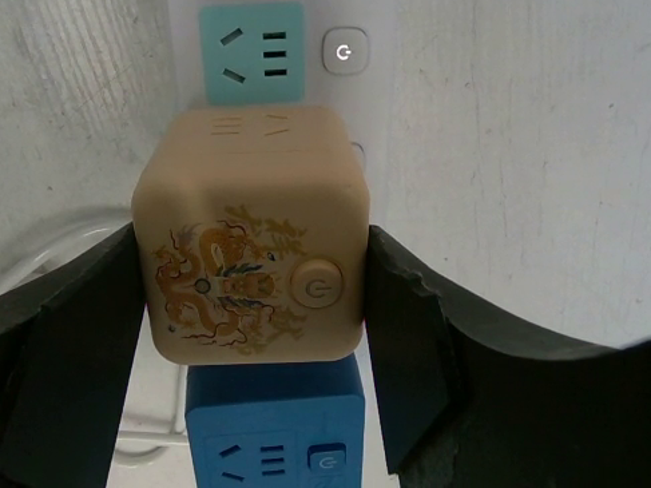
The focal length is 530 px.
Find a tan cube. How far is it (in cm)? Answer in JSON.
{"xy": [253, 199], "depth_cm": 12.2}
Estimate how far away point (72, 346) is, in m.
0.09
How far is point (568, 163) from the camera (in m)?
0.24
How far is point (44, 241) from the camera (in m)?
0.24
